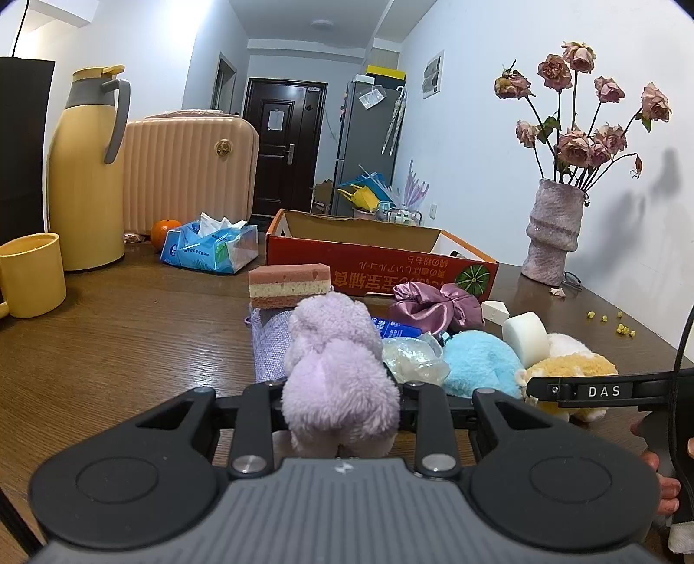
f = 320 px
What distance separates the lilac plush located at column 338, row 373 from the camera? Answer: 0.091 m
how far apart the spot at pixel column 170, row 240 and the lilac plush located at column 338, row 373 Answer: 0.440 m
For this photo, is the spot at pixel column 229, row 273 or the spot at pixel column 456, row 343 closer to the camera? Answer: the spot at pixel column 456, row 343
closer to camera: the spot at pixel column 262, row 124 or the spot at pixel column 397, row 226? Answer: the spot at pixel column 397, row 226
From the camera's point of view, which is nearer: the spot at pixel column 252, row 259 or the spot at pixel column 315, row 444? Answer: the spot at pixel column 315, row 444
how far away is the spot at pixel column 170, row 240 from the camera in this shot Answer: 0.432 m
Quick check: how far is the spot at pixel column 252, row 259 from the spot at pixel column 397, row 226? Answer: 0.292 m
